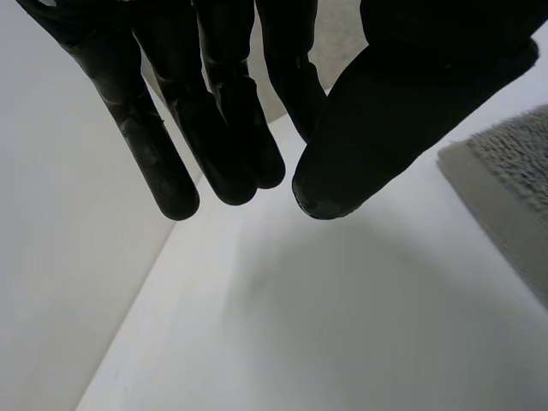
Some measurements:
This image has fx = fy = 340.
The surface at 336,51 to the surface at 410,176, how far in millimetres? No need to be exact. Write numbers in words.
Three hundred eighty-one millimetres.
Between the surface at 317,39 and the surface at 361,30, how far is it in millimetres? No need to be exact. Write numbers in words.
Sixty-eight millimetres.
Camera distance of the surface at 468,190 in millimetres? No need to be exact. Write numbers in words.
One hundred seventy-three millimetres.
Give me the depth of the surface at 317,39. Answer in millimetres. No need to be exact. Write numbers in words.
Five hundred fourteen millimetres.
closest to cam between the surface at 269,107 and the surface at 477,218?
The surface at 477,218.
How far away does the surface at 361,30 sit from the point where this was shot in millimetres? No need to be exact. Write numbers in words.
Five hundred six millimetres.
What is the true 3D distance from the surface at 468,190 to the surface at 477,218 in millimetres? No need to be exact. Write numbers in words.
Twenty-two millimetres.
